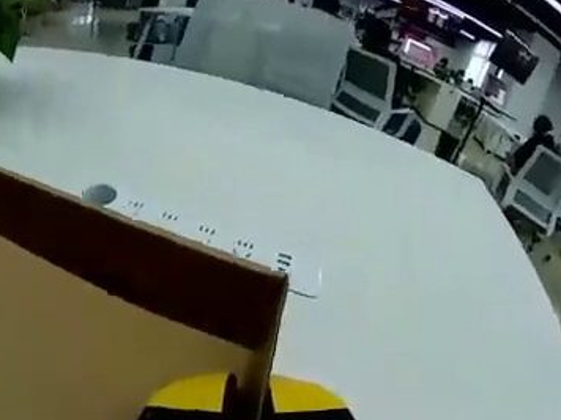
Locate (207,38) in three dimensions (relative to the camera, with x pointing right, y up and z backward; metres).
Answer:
(-0.196, 0.500, -0.852)

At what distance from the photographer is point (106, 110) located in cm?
50.6

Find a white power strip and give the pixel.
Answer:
[208, 236]

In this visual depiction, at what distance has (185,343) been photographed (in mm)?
133

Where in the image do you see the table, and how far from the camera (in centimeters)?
[412, 315], 32.0 centimeters

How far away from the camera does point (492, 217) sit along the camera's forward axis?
0.624 m

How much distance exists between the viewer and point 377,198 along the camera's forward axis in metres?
0.504

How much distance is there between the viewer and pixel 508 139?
9.365 feet

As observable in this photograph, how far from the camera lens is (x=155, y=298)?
13.6cm

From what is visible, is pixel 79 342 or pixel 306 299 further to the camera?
pixel 306 299

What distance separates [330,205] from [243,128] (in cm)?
23.0

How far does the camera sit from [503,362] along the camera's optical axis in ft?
0.965

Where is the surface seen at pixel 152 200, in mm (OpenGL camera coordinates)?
(-141, 11, -348)

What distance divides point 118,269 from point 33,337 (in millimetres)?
54

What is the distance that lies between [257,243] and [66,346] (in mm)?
240

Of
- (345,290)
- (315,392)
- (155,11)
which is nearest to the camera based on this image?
(315,392)

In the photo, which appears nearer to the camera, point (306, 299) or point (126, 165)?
point (306, 299)

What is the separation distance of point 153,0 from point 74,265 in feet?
18.654

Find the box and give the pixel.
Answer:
(3, 345)

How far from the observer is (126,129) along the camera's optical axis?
0.466m
